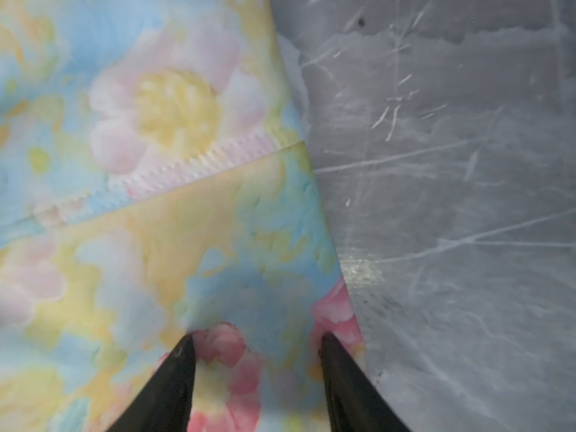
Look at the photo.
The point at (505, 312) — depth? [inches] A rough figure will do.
About 4 in

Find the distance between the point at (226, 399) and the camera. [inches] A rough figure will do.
About 4 in

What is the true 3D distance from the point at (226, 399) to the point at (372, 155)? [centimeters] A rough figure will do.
About 11 cm

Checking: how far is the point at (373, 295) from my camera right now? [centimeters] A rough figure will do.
About 11 cm

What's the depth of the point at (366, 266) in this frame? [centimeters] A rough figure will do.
About 11 cm

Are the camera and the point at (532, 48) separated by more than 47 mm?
Yes

